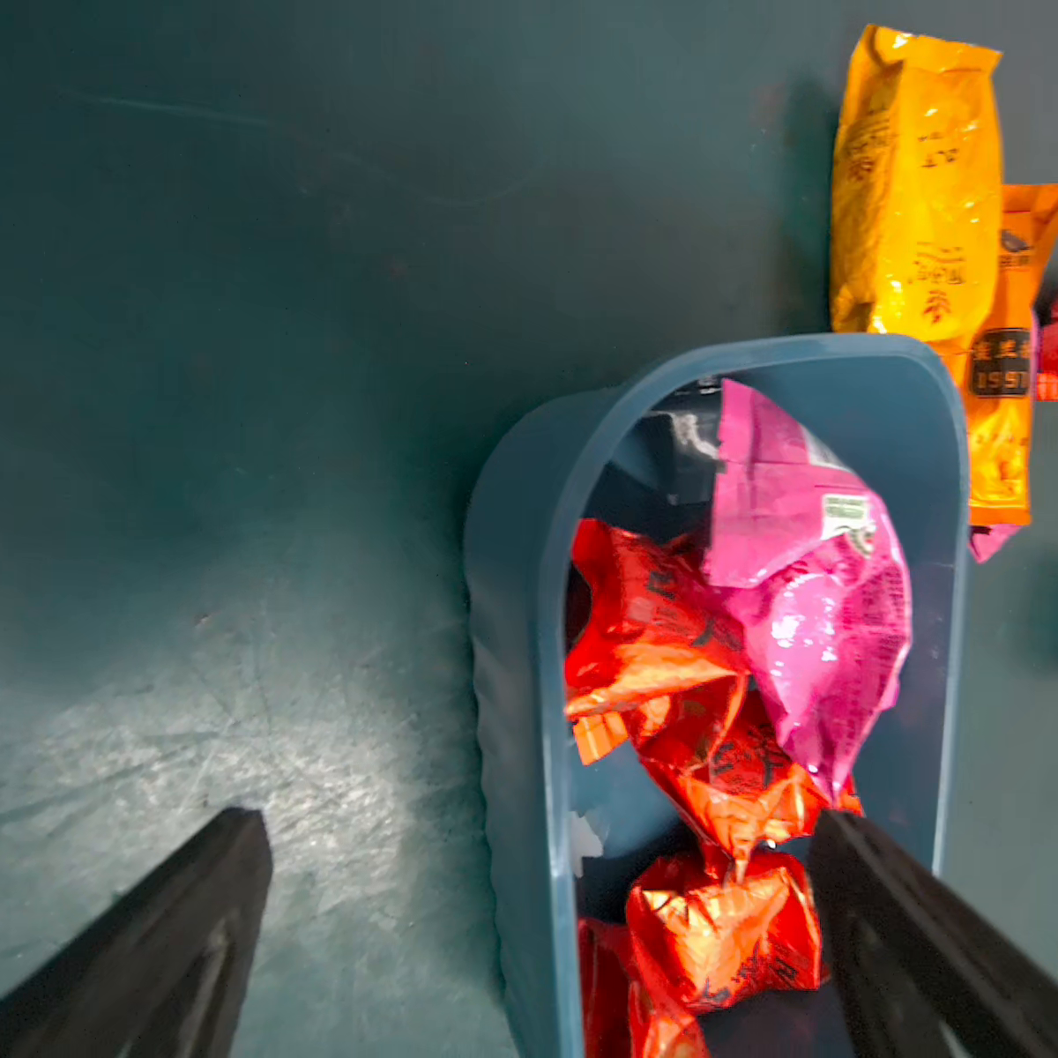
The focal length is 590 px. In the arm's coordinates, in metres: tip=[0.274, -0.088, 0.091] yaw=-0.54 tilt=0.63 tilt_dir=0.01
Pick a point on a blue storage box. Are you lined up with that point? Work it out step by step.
Blue storage box: at (864, 387)
Going straight down, the gripper lands at: (387, 668)
Gap right in the picture ≈ 0.133 m
Gap up in the picture ≈ 0.072 m
Picture right, in the arm's axes = (cos(yaw), sin(yaw)) = (cos(-0.54), sin(-0.54)) = (0.858, -0.514)
Picture up, in the arm's axes = (-sin(yaw), cos(yaw)) = (0.514, 0.858)
Move = gap right · picture right + gap up · picture up = 0.133 · (0.858, -0.514) + 0.072 · (0.514, 0.858) = (0.151, -0.007) m
Target = tip + move = (0.274, -0.088) + (0.151, -0.007) = (0.425, -0.095) m
Length of the move = √(0.151² + (-0.007)²) = 0.151 m
Lined up (within 0.02 m)? 0.151 ≥ 0.02, so no
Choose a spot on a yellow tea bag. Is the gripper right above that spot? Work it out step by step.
Yellow tea bag: at (917, 152)
Going straight down, the gripper lands at: (387, 668)
Gap right in the picture ≈ 0.180 m
Gap up in the picture ≈ 0.149 m
Picture right, in the arm's axes = (cos(yaw), sin(yaw)) = (cos(-0.54), sin(-0.54)) = (0.858, -0.514)
Picture up, in the arm's axes = (-sin(yaw), cos(yaw)) = (0.514, 0.858)
Move = gap right · picture right + gap up · picture up = 0.180 · (0.858, -0.514) + 0.149 · (0.514, 0.858) = (0.231, 0.035) m
Target = tip + move = (0.274, -0.088) + (0.231, 0.035) = (0.505, -0.053) m
Length of the move = √(0.231² + 0.035²) = 0.234 m
Lined up (within 0.02 m)? 0.234 ≥ 0.02, so no
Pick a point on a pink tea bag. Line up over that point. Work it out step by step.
Pink tea bag: at (841, 607)
Going straight down, the gripper lands at: (387, 668)
Gap right in the picture ≈ 0.117 m
Gap up in the picture ≈ 0.013 m
Picture right, in the arm's axes = (cos(yaw), sin(yaw)) = (cos(-0.54), sin(-0.54)) = (0.858, -0.514)
Picture up, in the arm's axes = (-sin(yaw), cos(yaw)) = (0.514, 0.858)
Move = gap right · picture right + gap up · picture up = 0.117 · (0.858, -0.514) + 0.013 · (0.514, 0.858) = (0.107, -0.049) m
Target = tip + move = (0.274, -0.088) + (0.107, -0.049) = (0.381, -0.137) m
Length of the move = √(0.107² + (-0.049)²) = 0.118 m
Lined up to begin with (within 0.02 m)? 0.118 ≥ 0.02, so no
